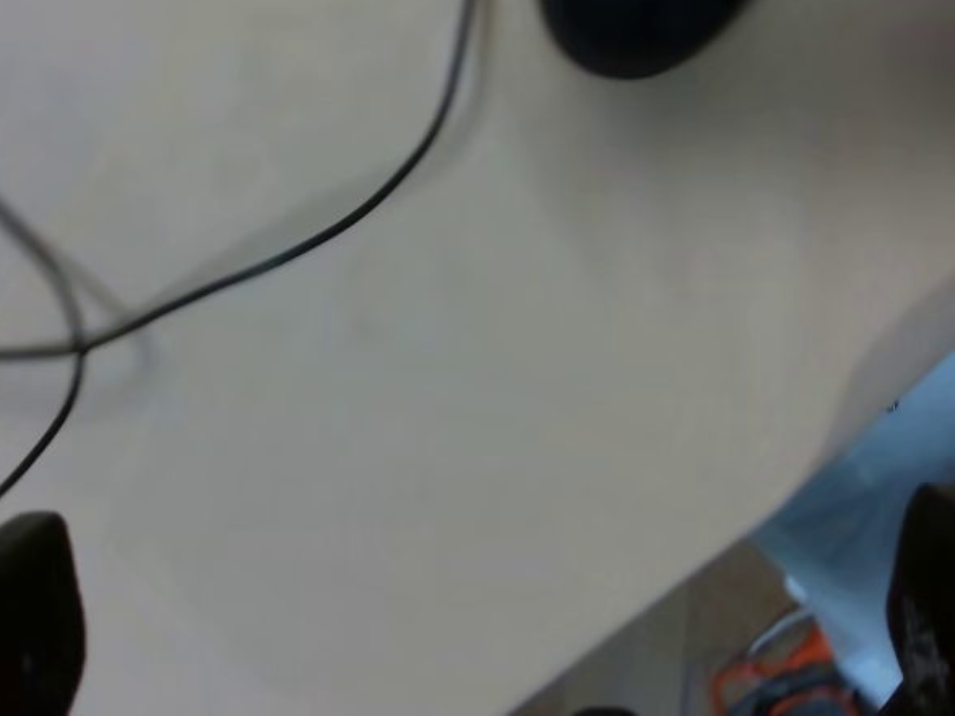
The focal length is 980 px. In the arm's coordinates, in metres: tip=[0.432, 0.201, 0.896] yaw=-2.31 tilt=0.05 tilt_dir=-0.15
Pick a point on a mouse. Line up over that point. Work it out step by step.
Mouse: at (632, 5)
Spot straight below the gripper: (468, 236)
Offset right in the image ≈ 0.040 m
Offset up in the image ≈ 0.060 m
Image right, in the arm's axes = (cos(yaw), sin(yaw)) = (cos(-2.31), sin(-2.31)) = (-0.674, -0.739)
Image up, in the arm's axes = (-sin(yaw), cos(yaw)) = (0.739, -0.674)
Move = offset right × image right + offset up × image up = 0.040 × (-0.674, -0.739) + 0.060 × (0.739, -0.674) = (0.017, -0.070) m
New position = tip + move = (0.432, 0.201) + (0.017, -0.070) = (0.449, 0.131) m
Length of the move = √(0.017² + (-0.070)²) = 0.072 m
Already lined up (within 0.02 m)? 0.072 ≥ 0.02, so no
